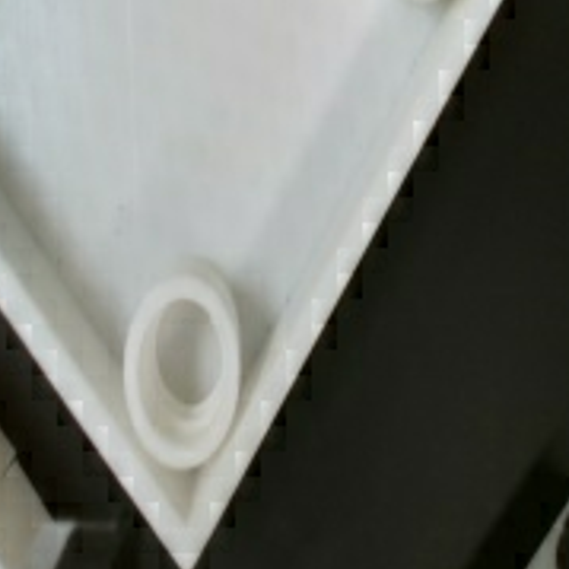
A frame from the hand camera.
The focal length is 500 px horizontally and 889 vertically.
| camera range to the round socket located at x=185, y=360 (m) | 0.176 |
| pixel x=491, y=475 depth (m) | 0.194 |
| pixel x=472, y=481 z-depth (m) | 0.194 |
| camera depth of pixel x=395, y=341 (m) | 0.186 |
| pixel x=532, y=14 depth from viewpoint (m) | 0.180 |
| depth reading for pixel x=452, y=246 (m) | 0.185 |
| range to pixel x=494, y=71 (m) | 0.181 |
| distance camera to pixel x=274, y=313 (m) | 0.179 |
